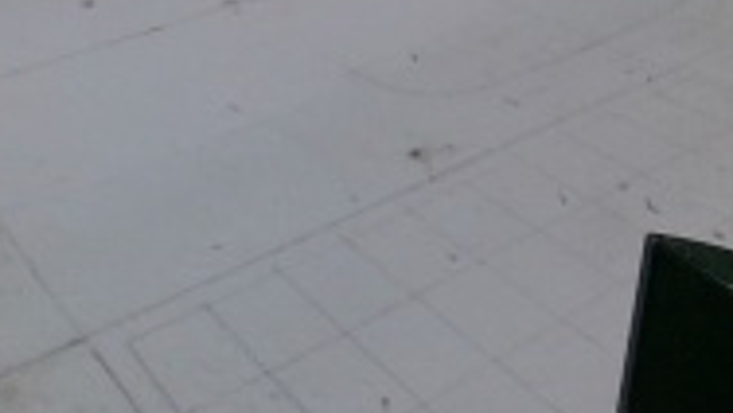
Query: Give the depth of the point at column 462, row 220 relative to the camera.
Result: 218 millimeters
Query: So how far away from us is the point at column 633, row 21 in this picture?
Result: 320 millimeters
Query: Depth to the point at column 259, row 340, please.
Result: 178 millimeters
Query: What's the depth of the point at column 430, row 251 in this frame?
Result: 207 millimeters
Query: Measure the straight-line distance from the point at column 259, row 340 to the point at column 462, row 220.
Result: 66 millimeters
